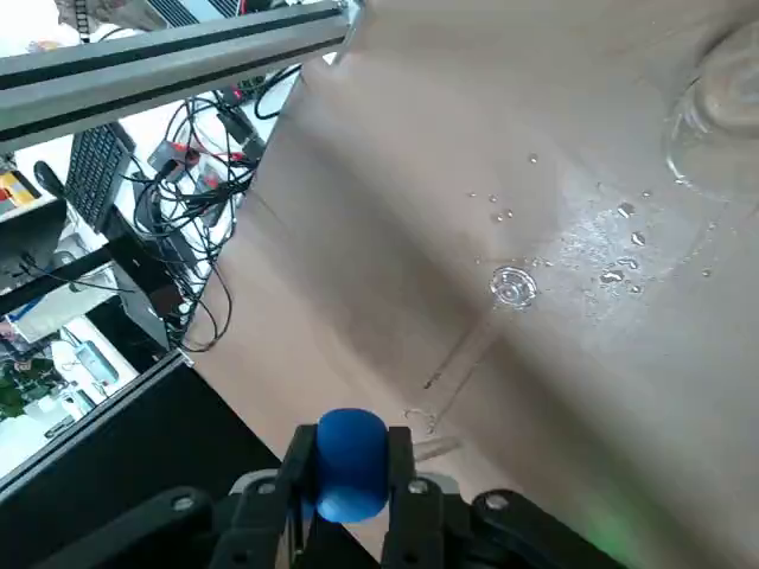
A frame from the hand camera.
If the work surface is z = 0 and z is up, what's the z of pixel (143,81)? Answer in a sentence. Relative to the work surface, the height of pixel (143,81) is 263 mm.
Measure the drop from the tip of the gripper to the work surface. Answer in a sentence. The fingertips are 399 mm off the work surface.
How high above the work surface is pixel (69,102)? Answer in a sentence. Measured up from the work surface, pixel (69,102) is at 319 mm.
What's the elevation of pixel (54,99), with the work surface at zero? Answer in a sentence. Relative to the work surface, the height of pixel (54,99) is 328 mm.
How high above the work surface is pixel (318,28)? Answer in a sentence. Measured up from the work surface, pixel (318,28) is at 57 mm.
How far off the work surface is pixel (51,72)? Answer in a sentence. Pixel (51,72) is 318 mm above the work surface.
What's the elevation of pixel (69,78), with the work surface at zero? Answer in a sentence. Pixel (69,78) is 311 mm above the work surface.
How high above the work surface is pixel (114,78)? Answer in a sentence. Relative to the work surface, the height of pixel (114,78) is 285 mm.
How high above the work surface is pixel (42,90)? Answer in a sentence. Pixel (42,90) is 331 mm above the work surface.
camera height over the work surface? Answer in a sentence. The camera is 466 mm above the work surface.
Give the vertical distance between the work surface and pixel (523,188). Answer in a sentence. Pixel (523,188) is 0 mm above the work surface.
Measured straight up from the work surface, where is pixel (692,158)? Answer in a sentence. Relative to the work surface, the height of pixel (692,158) is 0 mm.
